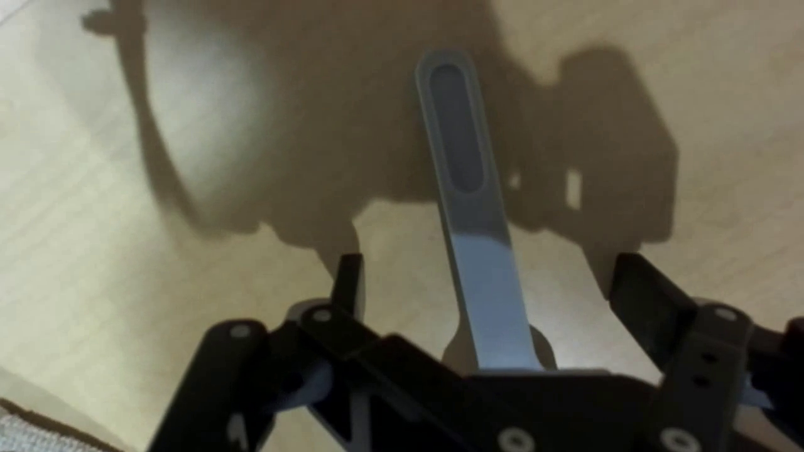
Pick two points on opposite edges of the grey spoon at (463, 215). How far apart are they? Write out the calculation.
Real size ≈ 2.1 cm
Endpoints: (441, 220), (503, 207)
Size in the image = √((503 − 441)² + (220 − 207)²) = 63 px
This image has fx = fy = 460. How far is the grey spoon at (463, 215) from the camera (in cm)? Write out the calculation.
Depth = focal length × real size / size in the image = 460 × 2.1 / 63 = 15.3 cm
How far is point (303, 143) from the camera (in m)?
0.159
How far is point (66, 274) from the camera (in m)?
0.170
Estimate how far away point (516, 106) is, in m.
0.155
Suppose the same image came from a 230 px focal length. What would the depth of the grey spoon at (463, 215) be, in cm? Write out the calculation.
Depth = focal length × real size / size in the image = 230 × 2.1 / 63 = 7.7 cm
